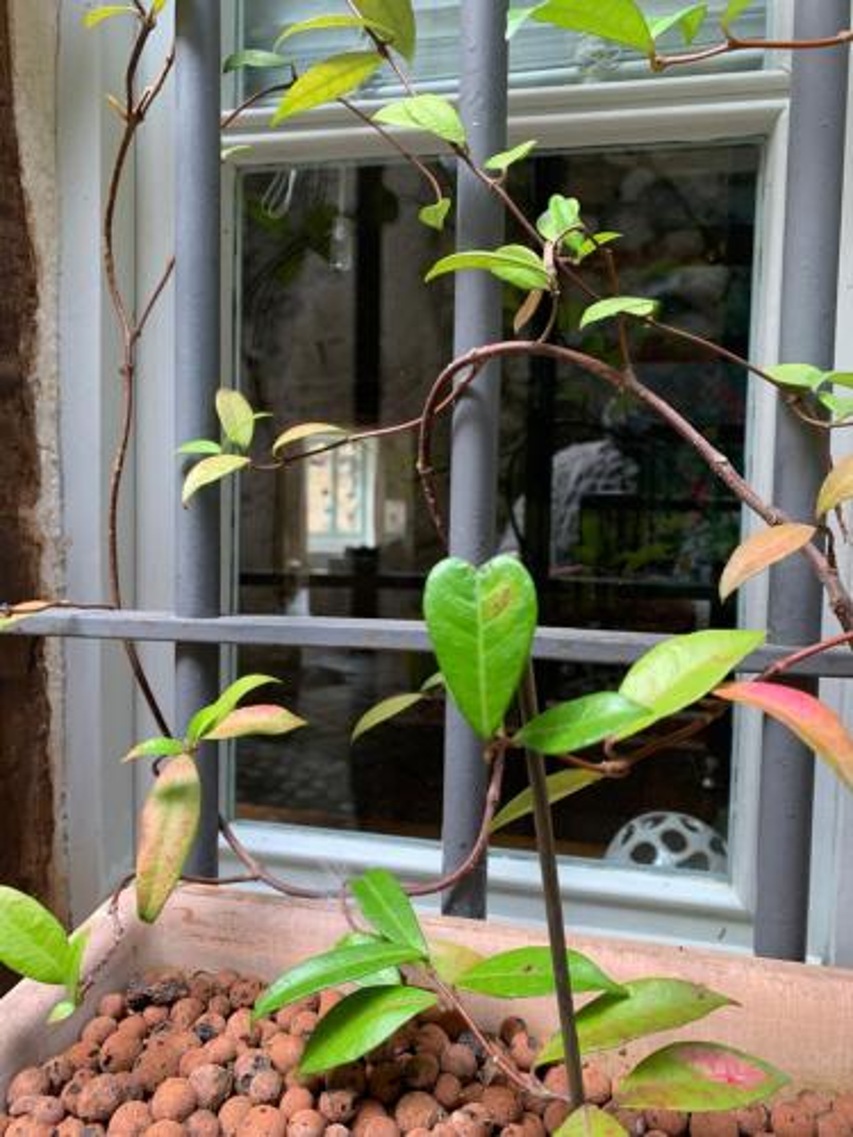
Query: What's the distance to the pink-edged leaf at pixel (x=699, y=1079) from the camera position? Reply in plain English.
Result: The distance from the camera to the pink-edged leaf at pixel (x=699, y=1079) is 21.3 inches.
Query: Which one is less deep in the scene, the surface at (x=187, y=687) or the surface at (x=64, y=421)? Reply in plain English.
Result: Of the surface at (x=187, y=687) and the surface at (x=64, y=421), nearest the camera position is the surface at (x=187, y=687).
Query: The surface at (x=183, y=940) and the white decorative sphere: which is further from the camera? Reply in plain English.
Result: Depth comparison of the surface at (x=183, y=940) and the white decorative sphere: the farther is the white decorative sphere.
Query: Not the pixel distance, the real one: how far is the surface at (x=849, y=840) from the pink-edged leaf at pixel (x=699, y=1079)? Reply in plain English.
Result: The distance of the surface at (x=849, y=840) from the pink-edged leaf at pixel (x=699, y=1079) is about 13.6 inches.
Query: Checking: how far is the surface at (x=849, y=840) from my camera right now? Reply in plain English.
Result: The camera is separated from the surface at (x=849, y=840) by 33.3 inches.
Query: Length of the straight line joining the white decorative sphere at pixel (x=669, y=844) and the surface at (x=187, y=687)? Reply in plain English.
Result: Between the white decorative sphere at pixel (x=669, y=844) and the surface at (x=187, y=687), the distance is 18.7 inches.
